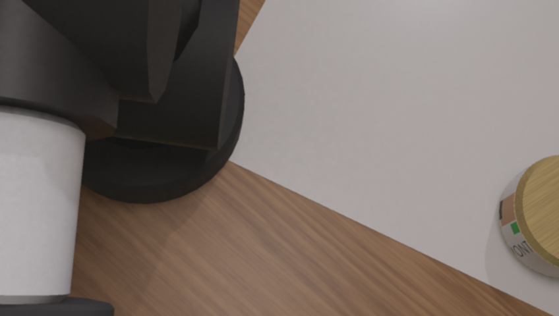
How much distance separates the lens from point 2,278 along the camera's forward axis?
215 millimetres

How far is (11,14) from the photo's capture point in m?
0.215

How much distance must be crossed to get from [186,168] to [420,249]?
0.177 metres

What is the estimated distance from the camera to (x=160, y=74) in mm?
270

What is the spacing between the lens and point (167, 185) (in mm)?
445

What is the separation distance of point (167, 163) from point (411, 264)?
0.187 meters

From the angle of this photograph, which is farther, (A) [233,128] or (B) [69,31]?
(A) [233,128]

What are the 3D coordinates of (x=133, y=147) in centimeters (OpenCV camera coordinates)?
(-9.7, -0.7, 44.5)

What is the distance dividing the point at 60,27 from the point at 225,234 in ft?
0.888

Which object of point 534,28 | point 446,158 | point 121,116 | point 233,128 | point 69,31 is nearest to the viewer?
point 69,31

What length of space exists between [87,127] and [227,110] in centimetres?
21.5

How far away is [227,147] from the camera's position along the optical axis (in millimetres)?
459

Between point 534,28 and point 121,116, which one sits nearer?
point 121,116

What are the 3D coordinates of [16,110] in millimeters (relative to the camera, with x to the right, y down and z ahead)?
(-88, -16, 225)

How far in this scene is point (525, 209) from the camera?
0.464 meters

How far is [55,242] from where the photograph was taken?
23.1 cm

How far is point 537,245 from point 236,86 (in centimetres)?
23.4

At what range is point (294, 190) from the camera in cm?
48.8

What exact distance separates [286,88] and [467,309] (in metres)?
0.208

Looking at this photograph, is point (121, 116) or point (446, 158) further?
point (446, 158)

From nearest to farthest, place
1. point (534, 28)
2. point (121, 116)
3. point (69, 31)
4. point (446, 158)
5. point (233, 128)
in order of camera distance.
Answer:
point (69, 31), point (121, 116), point (233, 128), point (446, 158), point (534, 28)

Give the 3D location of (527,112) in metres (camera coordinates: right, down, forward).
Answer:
(0.195, -0.036, 0.528)

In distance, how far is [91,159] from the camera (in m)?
0.443
